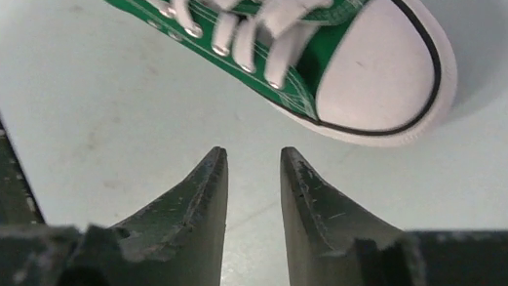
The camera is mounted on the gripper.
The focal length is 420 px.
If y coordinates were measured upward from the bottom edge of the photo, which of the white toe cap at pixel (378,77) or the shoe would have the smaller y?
the white toe cap

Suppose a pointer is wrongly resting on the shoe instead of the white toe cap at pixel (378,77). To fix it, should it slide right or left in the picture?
right

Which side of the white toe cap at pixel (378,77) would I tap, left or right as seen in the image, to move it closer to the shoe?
right

